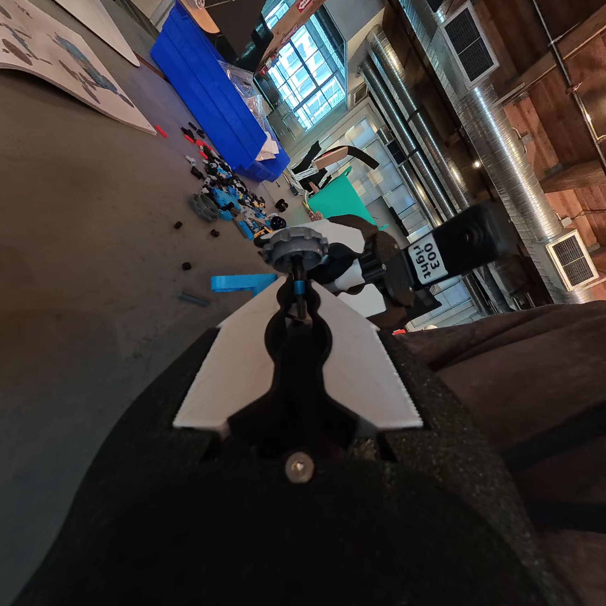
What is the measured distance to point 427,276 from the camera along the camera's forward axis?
0.233 metres

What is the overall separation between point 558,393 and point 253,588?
342mm

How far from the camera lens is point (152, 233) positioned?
22.7 cm

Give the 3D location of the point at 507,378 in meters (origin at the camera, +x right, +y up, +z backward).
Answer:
(0.233, -0.086, -0.289)

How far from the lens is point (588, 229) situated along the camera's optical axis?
3428 mm

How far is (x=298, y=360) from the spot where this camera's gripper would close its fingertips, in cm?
15.8

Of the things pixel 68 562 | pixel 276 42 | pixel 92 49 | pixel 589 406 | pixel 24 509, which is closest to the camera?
pixel 68 562

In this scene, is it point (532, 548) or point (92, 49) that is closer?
point (532, 548)

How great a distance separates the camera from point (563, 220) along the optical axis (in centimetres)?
345.6

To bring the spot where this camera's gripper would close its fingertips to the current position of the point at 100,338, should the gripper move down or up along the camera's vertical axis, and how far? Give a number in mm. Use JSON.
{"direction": "down", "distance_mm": 35}

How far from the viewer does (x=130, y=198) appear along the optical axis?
0.746 ft

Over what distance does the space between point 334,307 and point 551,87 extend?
449.9 cm

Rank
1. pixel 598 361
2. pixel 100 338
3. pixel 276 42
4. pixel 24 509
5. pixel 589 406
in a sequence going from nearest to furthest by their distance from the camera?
pixel 24 509
pixel 100 338
pixel 589 406
pixel 598 361
pixel 276 42

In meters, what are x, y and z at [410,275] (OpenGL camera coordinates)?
(0.104, 0.026, -0.247)

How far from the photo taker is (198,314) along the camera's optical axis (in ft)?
0.725

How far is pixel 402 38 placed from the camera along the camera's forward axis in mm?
4115

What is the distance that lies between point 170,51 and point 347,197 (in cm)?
108.7

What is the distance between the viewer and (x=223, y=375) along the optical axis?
76mm

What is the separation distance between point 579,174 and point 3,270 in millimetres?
4495

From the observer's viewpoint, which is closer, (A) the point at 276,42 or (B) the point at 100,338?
(B) the point at 100,338

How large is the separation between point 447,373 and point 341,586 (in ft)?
1.162

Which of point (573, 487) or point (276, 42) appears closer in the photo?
point (573, 487)

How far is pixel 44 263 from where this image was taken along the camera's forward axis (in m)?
0.140

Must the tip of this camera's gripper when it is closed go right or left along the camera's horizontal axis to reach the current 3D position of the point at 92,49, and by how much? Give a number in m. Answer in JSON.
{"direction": "left", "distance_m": 0.263}

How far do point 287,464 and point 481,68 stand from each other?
4.018 m

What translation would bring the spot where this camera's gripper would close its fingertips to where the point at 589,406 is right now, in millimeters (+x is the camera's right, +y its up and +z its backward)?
(263, -110, -81)

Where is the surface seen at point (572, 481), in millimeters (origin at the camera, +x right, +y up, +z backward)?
(210, -139, -198)
